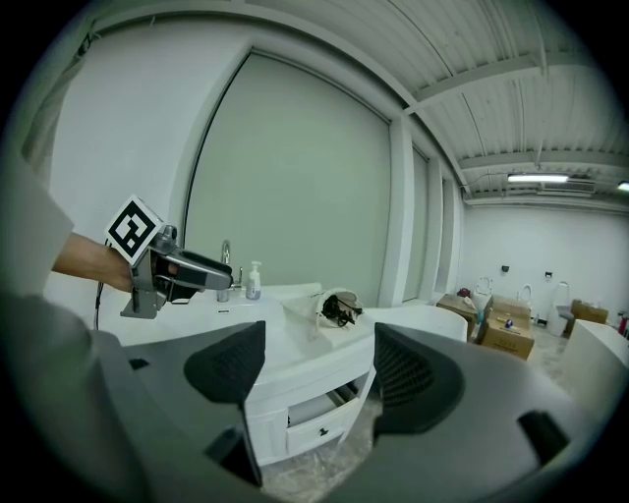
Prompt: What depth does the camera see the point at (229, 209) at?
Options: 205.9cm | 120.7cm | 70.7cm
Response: 70.7cm

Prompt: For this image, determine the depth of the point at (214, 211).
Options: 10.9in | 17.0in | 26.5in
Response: 26.5in

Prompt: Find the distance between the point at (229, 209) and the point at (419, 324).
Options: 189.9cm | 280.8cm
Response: 189.9cm

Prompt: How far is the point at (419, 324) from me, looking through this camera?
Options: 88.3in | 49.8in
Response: 49.8in

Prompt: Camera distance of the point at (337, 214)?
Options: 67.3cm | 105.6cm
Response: 105.6cm

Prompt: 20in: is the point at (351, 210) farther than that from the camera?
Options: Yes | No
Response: Yes

